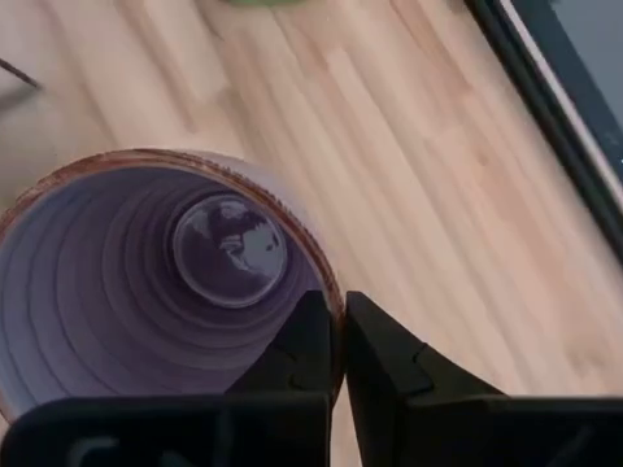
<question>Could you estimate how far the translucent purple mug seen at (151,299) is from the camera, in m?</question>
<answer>0.146m.</answer>
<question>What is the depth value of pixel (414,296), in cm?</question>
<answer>40.9cm.</answer>
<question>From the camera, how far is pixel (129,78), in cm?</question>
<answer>43.2cm.</answer>
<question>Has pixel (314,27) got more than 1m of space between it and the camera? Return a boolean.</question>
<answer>False</answer>
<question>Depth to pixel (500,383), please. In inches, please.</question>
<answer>15.8in.</answer>
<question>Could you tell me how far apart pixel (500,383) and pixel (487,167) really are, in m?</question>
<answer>0.210m.</answer>
